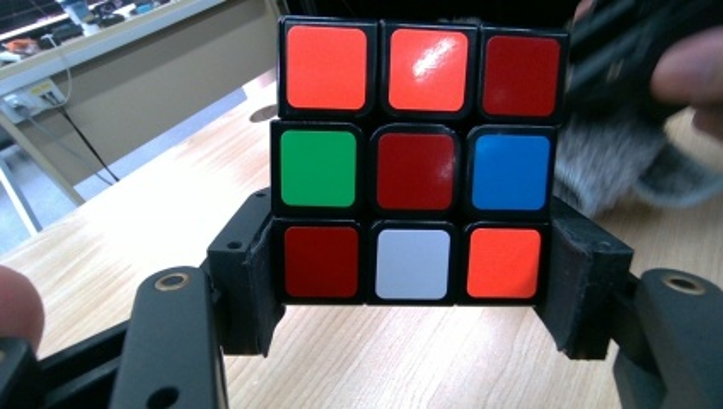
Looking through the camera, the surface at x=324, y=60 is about 7 centimetres away.
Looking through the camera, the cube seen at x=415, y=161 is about 8 centimetres away.
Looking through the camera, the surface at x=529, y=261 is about 8 centimetres away.
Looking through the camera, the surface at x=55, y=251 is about 37 centimetres away.
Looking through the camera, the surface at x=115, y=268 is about 32 centimetres away.
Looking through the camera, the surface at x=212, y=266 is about 7 centimetres away.
